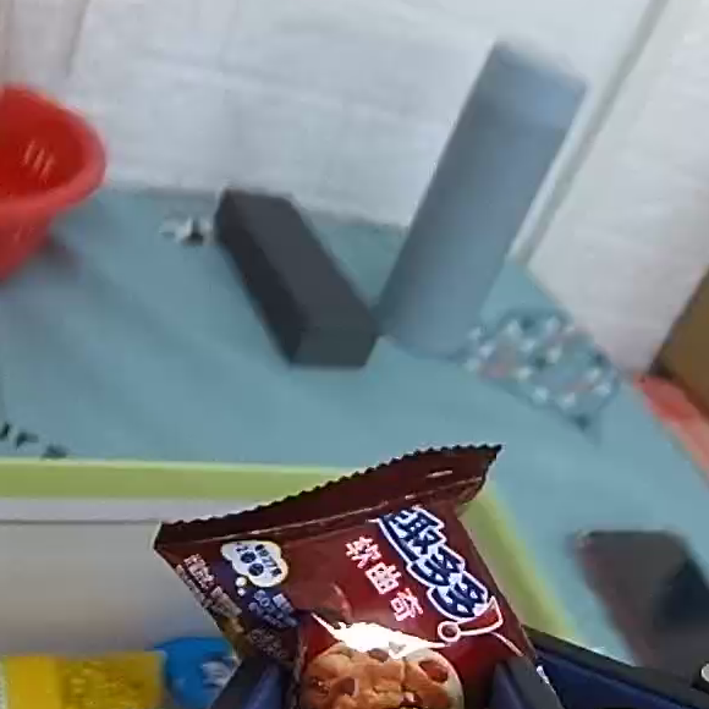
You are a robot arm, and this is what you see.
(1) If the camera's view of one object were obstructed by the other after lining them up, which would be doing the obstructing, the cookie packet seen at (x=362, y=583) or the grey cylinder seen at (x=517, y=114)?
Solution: the cookie packet
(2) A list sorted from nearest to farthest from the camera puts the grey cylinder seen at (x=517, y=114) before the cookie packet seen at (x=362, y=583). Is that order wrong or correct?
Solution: wrong
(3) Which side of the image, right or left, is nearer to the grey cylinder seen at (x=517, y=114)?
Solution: right
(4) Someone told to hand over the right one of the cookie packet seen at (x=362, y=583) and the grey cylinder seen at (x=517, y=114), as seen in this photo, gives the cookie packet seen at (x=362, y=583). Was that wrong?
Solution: yes
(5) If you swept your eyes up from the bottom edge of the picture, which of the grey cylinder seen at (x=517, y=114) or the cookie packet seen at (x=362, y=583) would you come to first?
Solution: the cookie packet
